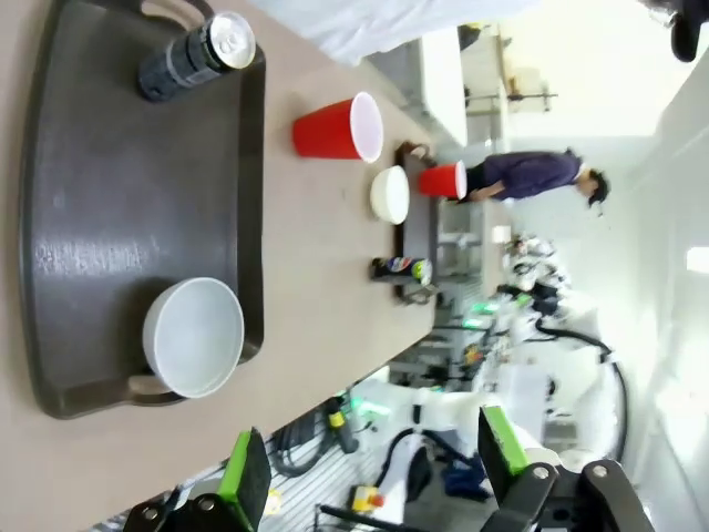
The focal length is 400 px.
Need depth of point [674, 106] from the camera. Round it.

Looks like 2.75 metres.

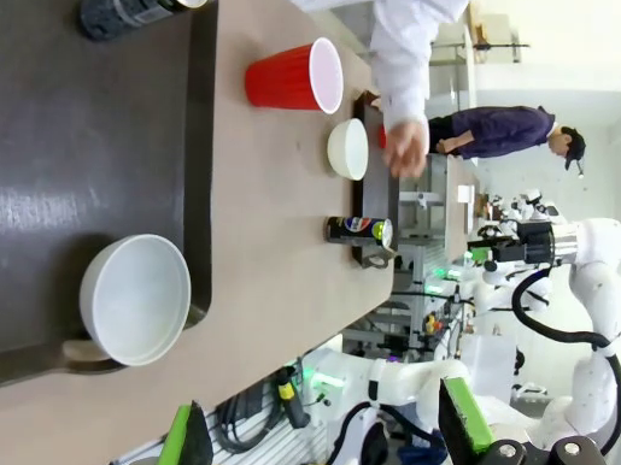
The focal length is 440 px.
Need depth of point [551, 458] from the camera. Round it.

Looks like 0.09 metres.

